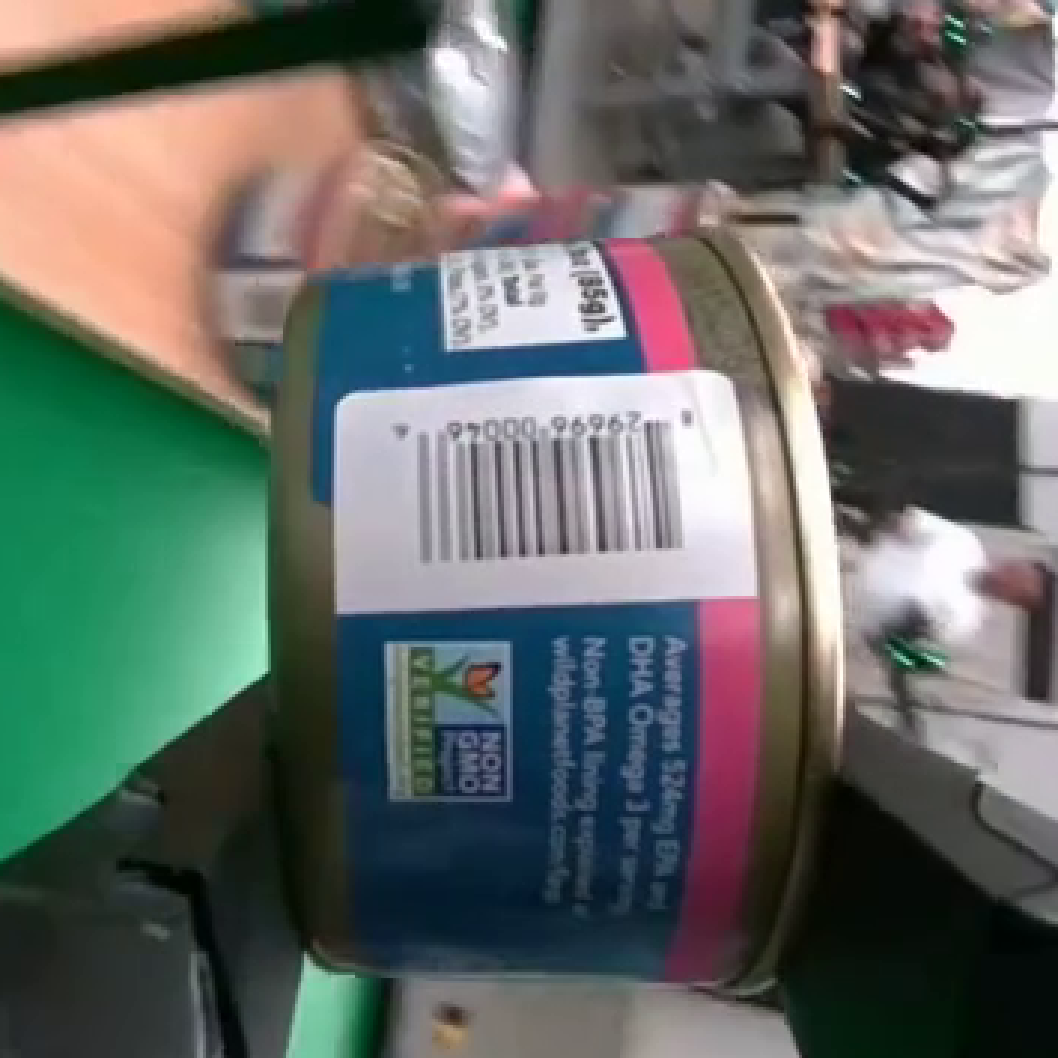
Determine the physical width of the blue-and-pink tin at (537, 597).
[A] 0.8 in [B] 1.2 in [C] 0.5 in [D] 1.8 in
[D] 1.8 in
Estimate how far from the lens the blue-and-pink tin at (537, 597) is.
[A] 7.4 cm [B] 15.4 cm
[A] 7.4 cm
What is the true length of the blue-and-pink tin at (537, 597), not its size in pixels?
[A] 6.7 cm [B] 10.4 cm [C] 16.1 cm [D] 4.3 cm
[A] 6.7 cm
